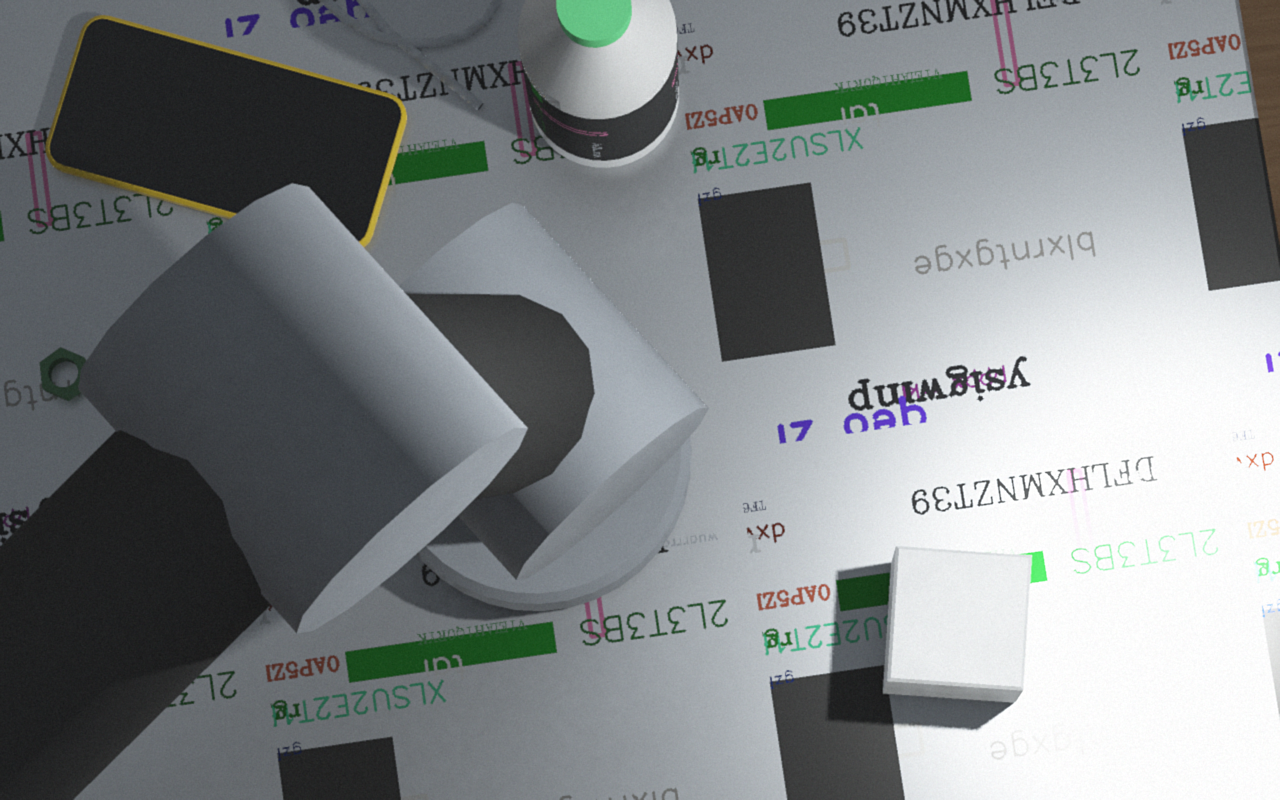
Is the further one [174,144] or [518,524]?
[174,144]

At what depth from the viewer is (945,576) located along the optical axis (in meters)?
2.02

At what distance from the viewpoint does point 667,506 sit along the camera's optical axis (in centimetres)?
205.1

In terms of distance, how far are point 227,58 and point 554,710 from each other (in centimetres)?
31.5

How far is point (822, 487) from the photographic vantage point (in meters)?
2.09

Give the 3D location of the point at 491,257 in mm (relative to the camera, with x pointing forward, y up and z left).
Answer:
(1872, 55, 57)

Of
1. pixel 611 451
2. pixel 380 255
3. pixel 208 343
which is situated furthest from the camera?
pixel 380 255

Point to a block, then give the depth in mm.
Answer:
(957, 624), 2020 mm

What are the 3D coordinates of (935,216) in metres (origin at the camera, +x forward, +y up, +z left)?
(2.104, 0.079, -0.127)

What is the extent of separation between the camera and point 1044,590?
81.82 inches

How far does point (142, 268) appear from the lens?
2106 millimetres

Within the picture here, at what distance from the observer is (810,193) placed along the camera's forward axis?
210.6cm

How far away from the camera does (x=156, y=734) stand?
6.807ft

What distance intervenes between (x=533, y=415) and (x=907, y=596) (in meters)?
0.31

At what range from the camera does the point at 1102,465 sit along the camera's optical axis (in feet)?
6.84

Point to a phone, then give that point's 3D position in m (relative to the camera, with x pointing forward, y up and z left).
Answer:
(220, 126), at (2.107, 0.118, 0.181)

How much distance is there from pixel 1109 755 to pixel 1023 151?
0.862 feet

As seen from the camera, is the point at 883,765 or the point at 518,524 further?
the point at 883,765

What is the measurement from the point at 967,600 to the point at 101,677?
536 mm
